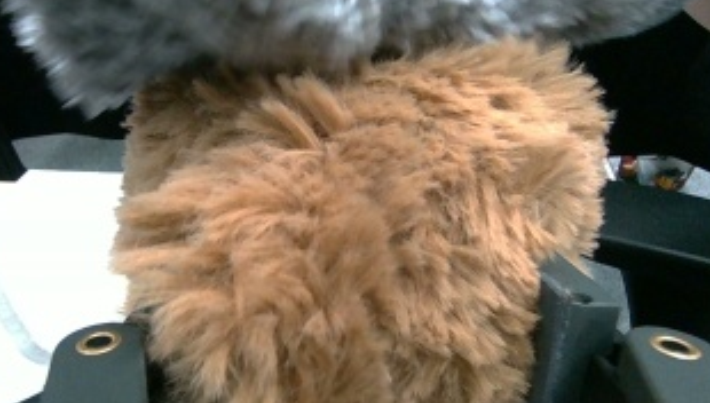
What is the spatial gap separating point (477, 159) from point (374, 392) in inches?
1.48

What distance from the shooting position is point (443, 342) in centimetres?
7.3

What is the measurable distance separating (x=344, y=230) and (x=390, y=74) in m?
0.027

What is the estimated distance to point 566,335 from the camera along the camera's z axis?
0.076 meters

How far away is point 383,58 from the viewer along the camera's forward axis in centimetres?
8.2

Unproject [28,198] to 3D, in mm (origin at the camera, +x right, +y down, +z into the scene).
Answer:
(-329, -4, 471)

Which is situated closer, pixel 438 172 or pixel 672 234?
pixel 438 172

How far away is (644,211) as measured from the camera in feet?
1.280

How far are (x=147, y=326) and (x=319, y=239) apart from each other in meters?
0.029

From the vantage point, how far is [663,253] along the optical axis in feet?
1.185

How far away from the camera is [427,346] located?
7.3 centimetres

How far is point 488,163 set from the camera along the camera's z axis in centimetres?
7.8

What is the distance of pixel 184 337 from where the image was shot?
0.066 meters

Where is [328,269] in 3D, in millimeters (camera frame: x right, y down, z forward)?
(-4, 9, 68)

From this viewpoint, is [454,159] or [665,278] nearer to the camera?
[454,159]

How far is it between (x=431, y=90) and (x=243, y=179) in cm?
3.2

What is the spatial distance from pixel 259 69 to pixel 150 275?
0.035 metres

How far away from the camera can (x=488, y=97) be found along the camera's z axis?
8.1cm

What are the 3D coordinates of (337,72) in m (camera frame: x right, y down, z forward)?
(-0.003, -0.020, 0.078)

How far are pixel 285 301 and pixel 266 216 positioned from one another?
1.2 cm
